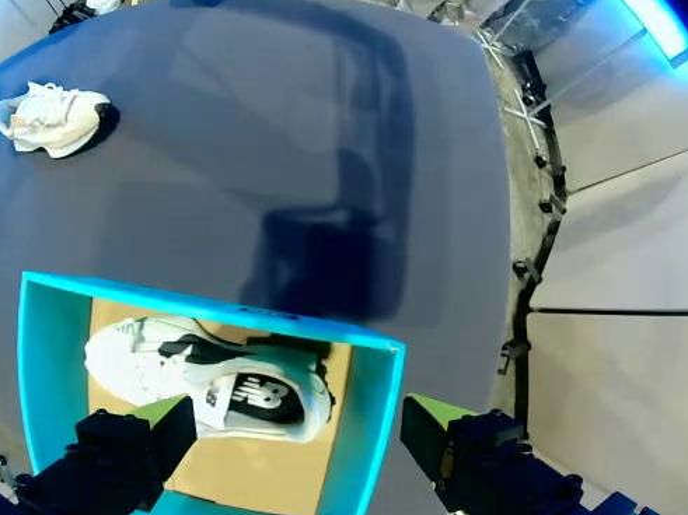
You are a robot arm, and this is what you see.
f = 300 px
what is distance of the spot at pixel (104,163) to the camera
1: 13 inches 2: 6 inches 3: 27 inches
1
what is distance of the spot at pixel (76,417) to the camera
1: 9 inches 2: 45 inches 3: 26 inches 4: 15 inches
1
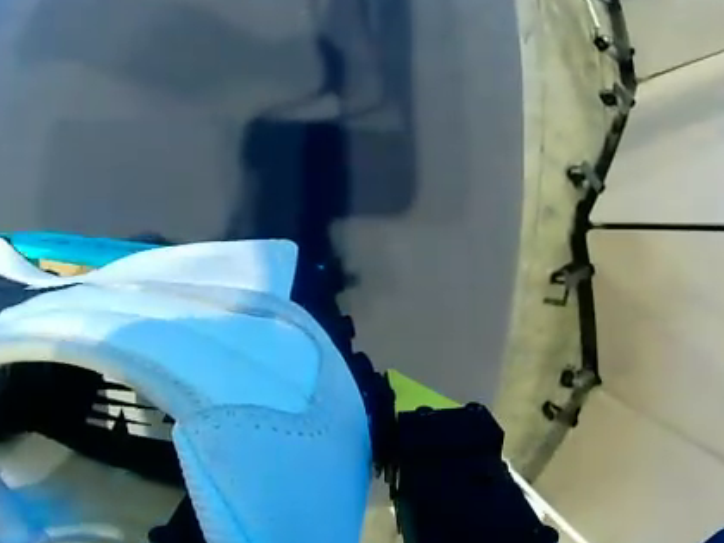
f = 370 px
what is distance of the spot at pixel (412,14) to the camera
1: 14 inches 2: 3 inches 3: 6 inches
1
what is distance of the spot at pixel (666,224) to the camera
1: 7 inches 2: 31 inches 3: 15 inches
2
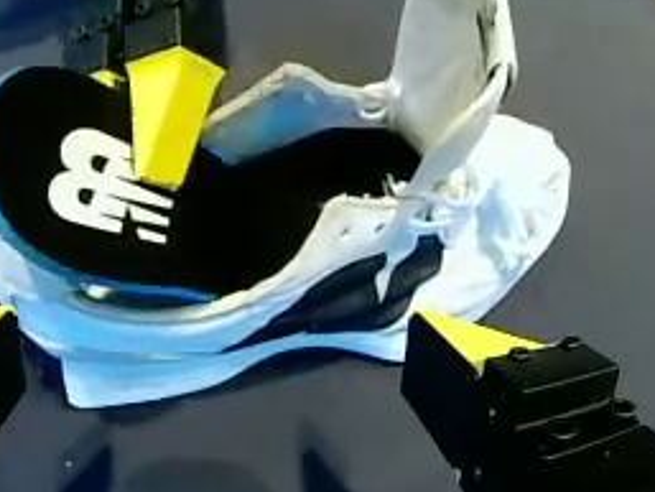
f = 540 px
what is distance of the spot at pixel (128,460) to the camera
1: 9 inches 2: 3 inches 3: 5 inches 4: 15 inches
1
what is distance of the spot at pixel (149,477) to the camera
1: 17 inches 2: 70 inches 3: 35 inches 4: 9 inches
4
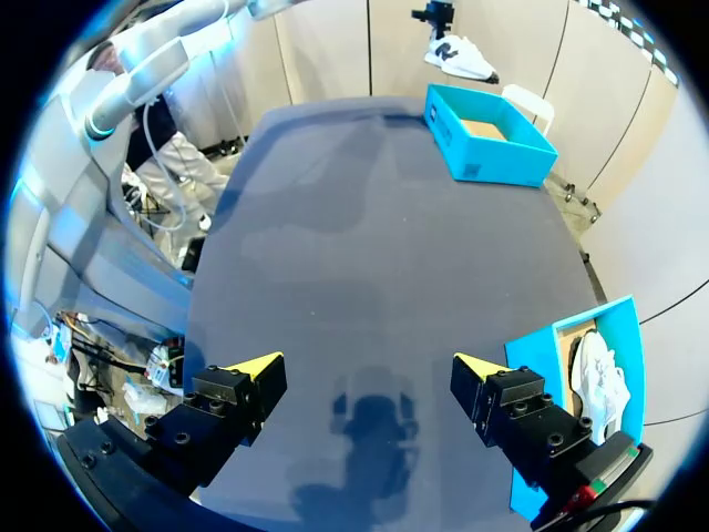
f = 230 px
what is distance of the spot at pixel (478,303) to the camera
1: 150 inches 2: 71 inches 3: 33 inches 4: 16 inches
4
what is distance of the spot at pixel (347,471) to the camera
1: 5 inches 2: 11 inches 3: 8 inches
2
